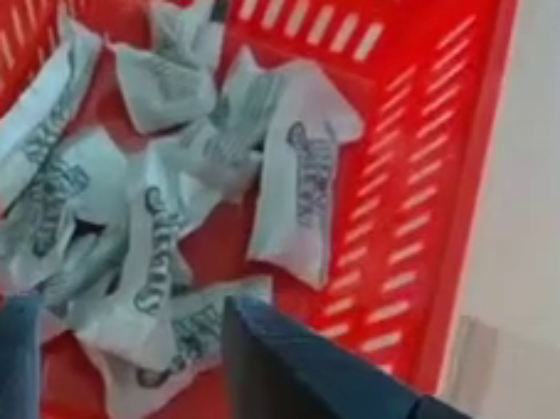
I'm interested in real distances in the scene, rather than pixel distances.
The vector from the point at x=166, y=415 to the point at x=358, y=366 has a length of 0.119m.
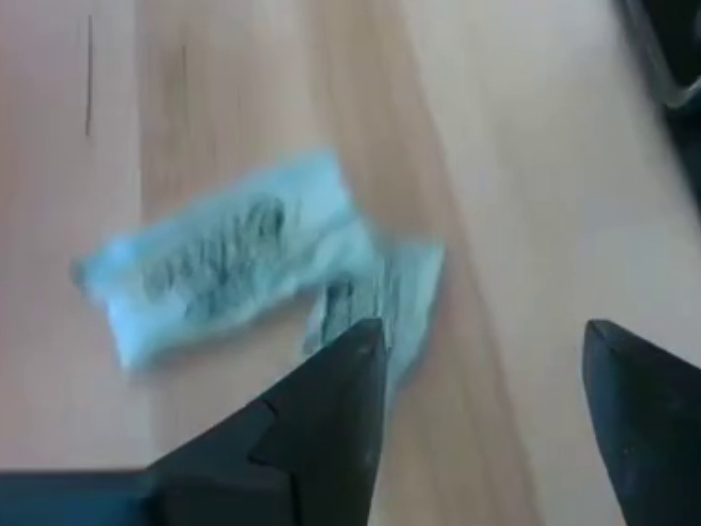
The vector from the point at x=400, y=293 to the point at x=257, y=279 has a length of 0.034m.
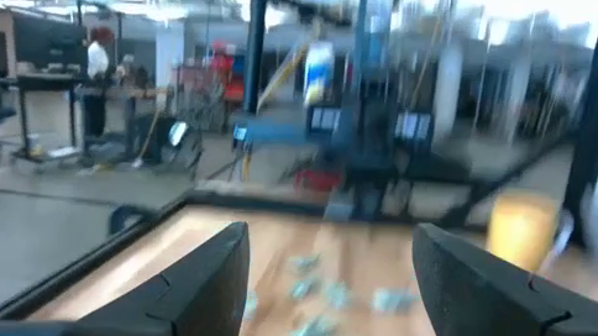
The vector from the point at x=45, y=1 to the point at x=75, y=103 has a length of 0.962m.
